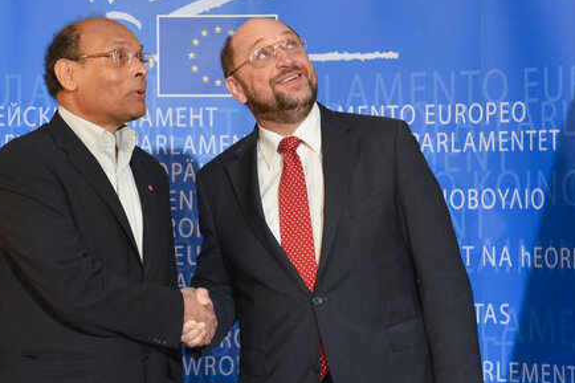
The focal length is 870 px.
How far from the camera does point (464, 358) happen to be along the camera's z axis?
216cm

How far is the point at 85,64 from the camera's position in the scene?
2404 mm

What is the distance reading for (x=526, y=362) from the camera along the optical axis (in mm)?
3448

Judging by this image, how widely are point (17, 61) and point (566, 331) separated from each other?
7.88ft

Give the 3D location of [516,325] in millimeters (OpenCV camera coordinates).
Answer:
(892, 526, 3464)

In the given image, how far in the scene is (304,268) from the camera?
7.45 ft

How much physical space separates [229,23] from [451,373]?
1878mm

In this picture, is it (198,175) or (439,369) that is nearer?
(439,369)

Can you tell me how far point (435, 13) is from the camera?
11.6ft

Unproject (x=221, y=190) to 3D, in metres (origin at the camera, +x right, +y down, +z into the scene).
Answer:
(-0.19, 0.00, 2.49)

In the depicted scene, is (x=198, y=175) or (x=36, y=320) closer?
(x=36, y=320)

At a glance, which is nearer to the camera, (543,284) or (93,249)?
(93,249)

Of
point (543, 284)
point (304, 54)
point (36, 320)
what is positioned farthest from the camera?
point (543, 284)

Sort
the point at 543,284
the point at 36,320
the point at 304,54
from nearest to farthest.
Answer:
the point at 36,320, the point at 304,54, the point at 543,284

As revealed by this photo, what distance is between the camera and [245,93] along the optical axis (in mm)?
2563

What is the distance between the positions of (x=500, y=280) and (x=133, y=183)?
169cm

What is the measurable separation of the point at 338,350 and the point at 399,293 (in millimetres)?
229

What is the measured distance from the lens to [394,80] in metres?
3.54

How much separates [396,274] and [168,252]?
64cm

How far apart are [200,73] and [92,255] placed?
149 centimetres

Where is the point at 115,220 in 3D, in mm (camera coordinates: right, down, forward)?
(-448, 76, 2232)

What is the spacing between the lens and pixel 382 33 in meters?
3.53

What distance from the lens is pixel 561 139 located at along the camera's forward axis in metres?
3.46
